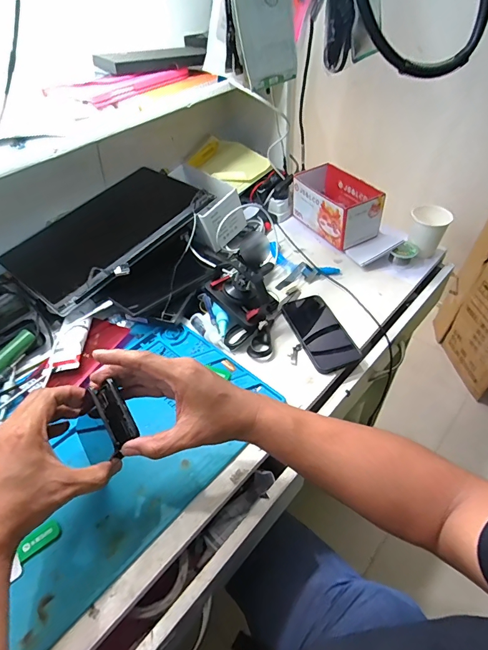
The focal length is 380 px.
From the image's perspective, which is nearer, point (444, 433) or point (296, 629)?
point (296, 629)

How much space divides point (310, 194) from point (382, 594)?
680mm

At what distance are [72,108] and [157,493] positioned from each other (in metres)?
0.554

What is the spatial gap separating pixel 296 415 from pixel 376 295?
1.139 feet

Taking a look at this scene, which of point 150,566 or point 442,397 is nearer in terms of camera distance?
point 150,566

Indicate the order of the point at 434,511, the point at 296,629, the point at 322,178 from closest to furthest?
the point at 434,511
the point at 296,629
the point at 322,178

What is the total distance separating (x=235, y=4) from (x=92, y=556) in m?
0.647

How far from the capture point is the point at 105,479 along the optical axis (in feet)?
1.228

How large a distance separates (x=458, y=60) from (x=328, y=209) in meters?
0.288

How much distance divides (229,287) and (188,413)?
271 millimetres

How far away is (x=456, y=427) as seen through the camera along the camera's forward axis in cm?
134.8

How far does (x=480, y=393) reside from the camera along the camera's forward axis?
1286 millimetres

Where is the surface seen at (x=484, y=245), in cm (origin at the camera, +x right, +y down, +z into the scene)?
(77.6, -25.7, 122.3)

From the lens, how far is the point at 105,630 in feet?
1.202

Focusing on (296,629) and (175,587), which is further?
(296,629)

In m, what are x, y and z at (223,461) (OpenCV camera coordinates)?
(-0.025, 0.170, 0.472)

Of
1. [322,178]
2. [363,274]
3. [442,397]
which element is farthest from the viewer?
[442,397]

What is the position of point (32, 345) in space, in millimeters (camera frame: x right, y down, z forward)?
(-342, 34, 612)

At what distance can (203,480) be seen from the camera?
459 mm

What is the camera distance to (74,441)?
1.599ft

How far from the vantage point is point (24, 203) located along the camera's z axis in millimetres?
683

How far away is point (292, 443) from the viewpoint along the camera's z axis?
0.391m

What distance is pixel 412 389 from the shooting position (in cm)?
139.4
